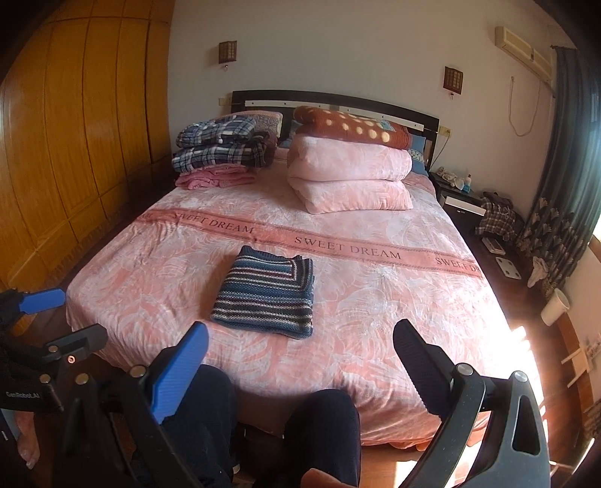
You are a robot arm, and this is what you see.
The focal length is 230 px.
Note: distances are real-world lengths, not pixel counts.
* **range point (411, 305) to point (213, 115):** 2.38 meters.
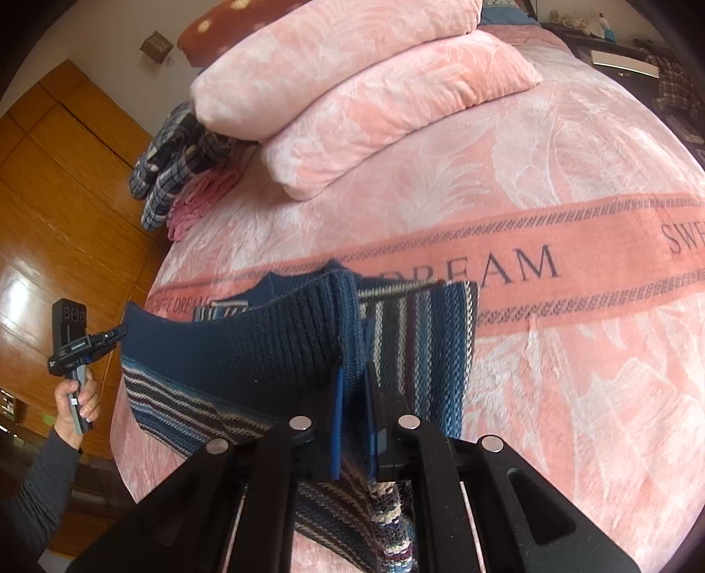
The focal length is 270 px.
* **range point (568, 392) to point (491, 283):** 0.13 meters.
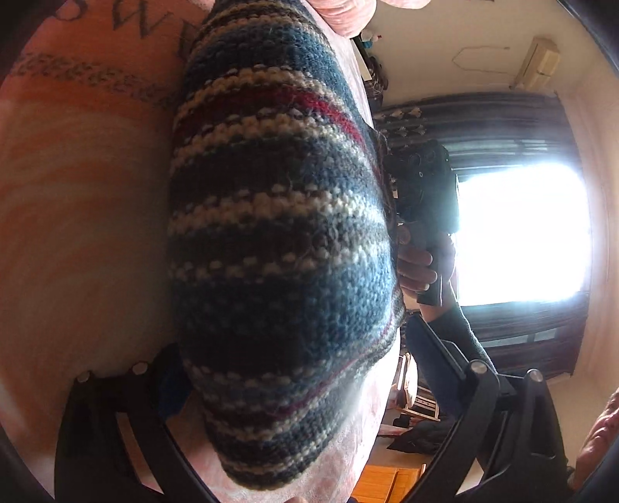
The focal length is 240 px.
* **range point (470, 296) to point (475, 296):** 0.06 meters.
